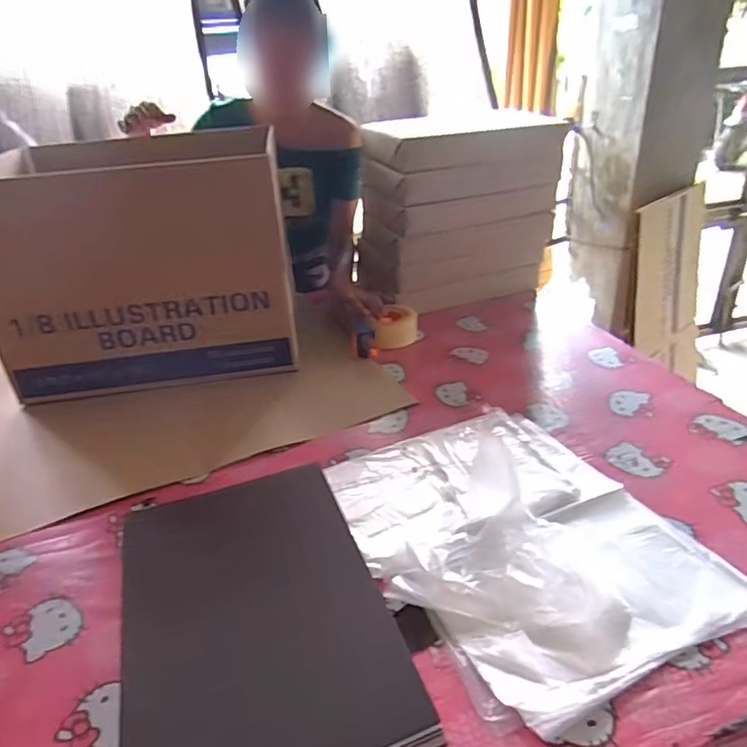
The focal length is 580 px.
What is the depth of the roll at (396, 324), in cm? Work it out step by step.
Endpoints: (395, 304), (395, 350)
Physical size ≈ 9.6 cm
Size in the image = 350 - 304 = 46 px
Distance = focal length × physical size / size in the image = 580 × 9.6 / 46 = 121.0 cm
